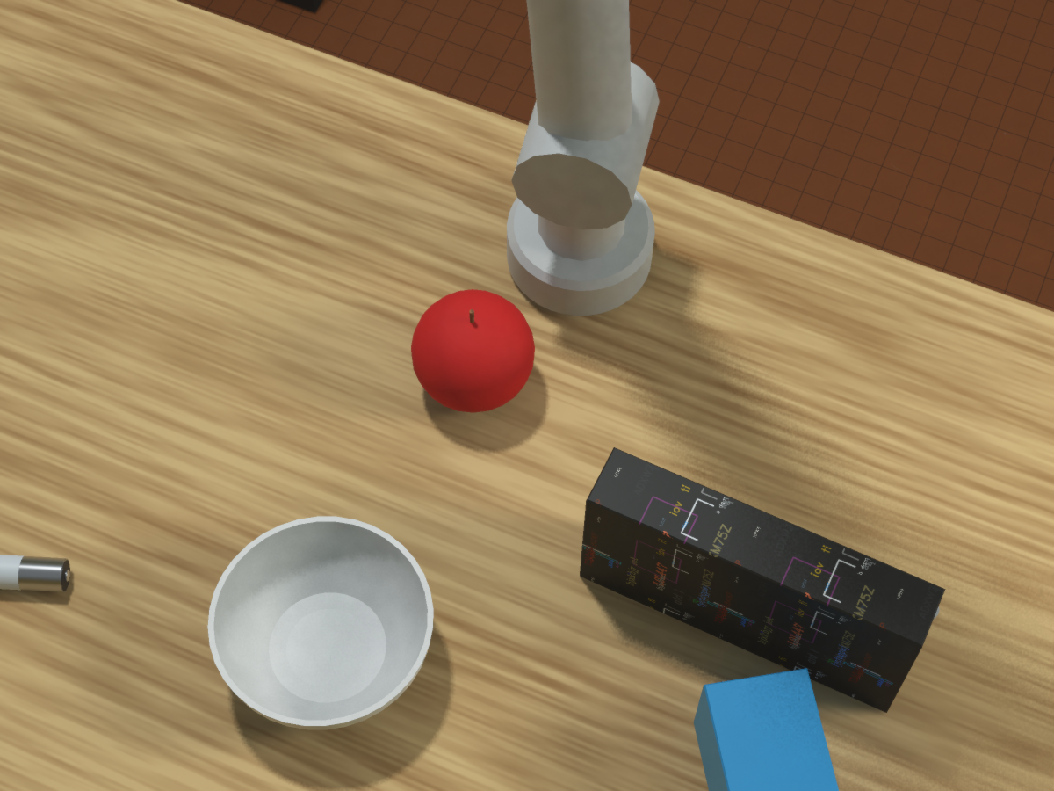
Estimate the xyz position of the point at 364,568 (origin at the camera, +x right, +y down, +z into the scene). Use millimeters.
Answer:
(-87, 92, 974)

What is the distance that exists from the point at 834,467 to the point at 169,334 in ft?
1.282

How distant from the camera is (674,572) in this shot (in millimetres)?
932

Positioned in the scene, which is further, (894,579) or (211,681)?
(211,681)

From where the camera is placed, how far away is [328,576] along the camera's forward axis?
0.979 m

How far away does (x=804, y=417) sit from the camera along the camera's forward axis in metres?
1.041

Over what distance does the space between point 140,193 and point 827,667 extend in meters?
0.502

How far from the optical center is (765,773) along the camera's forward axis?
88.0cm

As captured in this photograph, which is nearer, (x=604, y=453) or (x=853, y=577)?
(x=853, y=577)

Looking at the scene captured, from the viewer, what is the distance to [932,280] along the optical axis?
3.568 ft

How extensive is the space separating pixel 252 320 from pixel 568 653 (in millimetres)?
276

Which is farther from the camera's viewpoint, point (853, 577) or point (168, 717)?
point (168, 717)

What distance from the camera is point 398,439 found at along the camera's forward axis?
3.384 feet

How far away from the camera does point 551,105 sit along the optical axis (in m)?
0.938

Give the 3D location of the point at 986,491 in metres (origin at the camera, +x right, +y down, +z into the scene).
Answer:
(0.257, 0.054, 1.019)

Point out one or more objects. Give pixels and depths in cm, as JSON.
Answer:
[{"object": "bowl", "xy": [321, 622], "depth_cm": 97.3}]

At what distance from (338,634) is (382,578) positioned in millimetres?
38

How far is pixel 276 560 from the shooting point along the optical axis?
96.7 cm
